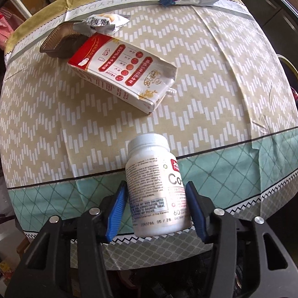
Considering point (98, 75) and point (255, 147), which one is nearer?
point (98, 75)

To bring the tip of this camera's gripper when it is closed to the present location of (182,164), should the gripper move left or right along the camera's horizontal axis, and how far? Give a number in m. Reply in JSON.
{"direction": "right", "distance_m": 0.031}

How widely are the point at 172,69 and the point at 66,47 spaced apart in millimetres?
142

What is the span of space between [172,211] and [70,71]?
0.205m

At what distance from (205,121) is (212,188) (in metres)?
0.082

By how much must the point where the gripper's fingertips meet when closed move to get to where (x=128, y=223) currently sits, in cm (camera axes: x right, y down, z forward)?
(-3.2, 5.5, 2.4)

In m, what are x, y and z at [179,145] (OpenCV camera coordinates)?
(0.034, -0.005, 0.155)

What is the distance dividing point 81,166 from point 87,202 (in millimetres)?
45

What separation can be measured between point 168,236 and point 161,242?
1.3cm

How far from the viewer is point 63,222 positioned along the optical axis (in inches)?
2.69

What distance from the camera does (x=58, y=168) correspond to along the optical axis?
15.3 centimetres

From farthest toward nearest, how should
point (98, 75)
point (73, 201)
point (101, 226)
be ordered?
point (73, 201), point (98, 75), point (101, 226)

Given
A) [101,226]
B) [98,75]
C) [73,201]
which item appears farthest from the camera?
[73,201]

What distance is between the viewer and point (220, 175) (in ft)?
0.510

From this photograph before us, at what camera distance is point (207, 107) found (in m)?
0.155

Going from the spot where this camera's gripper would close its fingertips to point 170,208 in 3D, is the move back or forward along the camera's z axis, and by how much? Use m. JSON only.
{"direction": "back", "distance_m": 0.043}

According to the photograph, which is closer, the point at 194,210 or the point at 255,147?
the point at 194,210

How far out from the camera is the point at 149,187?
0.310ft

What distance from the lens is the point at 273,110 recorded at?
15.6 centimetres

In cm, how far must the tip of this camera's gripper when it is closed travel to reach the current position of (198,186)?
5.8

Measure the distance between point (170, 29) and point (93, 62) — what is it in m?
0.131

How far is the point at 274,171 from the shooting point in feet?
0.514

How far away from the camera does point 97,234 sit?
0.207 feet

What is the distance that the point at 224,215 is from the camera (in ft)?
0.220

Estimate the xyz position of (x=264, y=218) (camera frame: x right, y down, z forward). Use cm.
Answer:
(19.5, 11.8, 15.6)

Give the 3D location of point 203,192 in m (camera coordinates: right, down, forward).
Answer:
(0.065, 0.053, 0.155)

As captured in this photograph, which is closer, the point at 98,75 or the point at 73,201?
the point at 98,75
